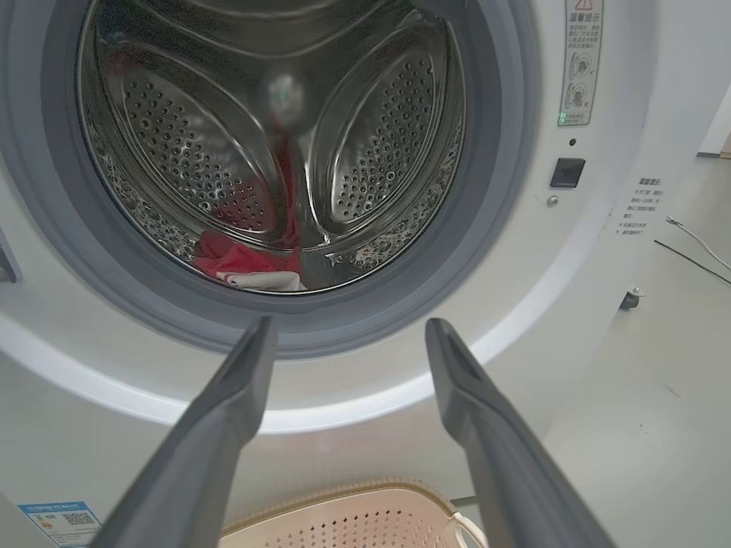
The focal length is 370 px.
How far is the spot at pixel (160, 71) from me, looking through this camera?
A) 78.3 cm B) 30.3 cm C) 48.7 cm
C
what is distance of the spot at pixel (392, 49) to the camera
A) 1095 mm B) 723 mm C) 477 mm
C
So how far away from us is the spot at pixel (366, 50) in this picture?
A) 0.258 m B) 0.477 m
B
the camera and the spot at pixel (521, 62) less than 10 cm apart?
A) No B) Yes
A
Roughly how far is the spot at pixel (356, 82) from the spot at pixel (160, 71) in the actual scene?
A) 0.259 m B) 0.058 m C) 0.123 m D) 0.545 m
A
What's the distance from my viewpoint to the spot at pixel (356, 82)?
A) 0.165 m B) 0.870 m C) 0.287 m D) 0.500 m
D
